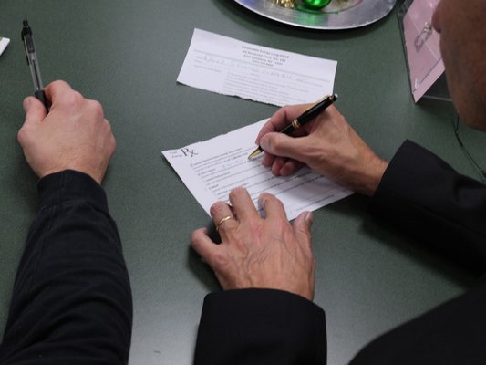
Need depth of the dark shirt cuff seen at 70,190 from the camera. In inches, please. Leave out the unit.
30.9
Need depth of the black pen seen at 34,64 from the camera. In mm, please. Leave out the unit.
865
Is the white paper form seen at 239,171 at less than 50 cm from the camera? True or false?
false
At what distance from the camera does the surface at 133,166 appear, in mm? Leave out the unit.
867
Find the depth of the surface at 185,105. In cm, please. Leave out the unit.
94.1
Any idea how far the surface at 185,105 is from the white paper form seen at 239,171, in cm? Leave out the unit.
12.7
